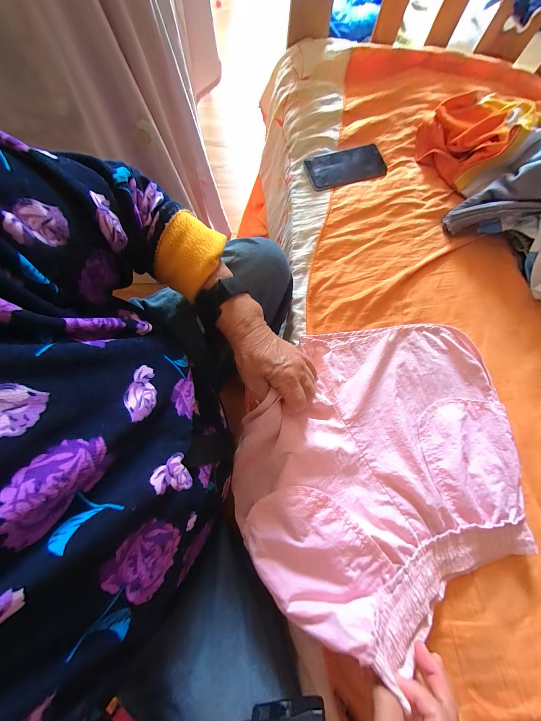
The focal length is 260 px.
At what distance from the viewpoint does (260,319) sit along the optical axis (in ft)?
0.993

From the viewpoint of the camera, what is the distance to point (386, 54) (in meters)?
0.540

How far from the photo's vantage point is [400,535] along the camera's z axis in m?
0.334

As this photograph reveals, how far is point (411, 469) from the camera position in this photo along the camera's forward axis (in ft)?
1.196

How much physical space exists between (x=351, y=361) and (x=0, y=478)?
40.4 centimetres

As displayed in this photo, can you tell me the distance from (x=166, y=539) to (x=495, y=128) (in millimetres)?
802

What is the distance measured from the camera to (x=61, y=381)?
0.174 meters

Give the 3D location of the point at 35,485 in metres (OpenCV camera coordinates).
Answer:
(-0.133, 0.071, 0.145)

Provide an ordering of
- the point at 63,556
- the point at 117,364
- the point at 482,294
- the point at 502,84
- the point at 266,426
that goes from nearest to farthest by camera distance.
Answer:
the point at 63,556 → the point at 117,364 → the point at 266,426 → the point at 482,294 → the point at 502,84

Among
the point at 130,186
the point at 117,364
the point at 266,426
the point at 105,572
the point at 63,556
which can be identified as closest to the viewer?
the point at 63,556

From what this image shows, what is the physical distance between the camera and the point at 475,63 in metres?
0.572

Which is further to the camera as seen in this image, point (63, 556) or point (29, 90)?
point (29, 90)

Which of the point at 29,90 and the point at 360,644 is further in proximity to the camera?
the point at 29,90

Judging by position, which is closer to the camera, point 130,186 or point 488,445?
point 130,186

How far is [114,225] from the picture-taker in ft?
0.748

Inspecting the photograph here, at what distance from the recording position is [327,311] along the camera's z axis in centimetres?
44.5

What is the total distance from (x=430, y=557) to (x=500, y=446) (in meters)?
0.189

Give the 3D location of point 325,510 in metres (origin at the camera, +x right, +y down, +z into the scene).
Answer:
(0.065, 0.177, 0.302)

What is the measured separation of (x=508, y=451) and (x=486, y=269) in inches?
12.77

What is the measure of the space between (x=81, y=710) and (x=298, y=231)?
0.593 meters

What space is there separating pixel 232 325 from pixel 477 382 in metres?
0.402

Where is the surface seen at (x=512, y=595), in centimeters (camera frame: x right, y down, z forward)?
(32.3, 31.4, 34.1)

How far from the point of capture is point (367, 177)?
52.3cm
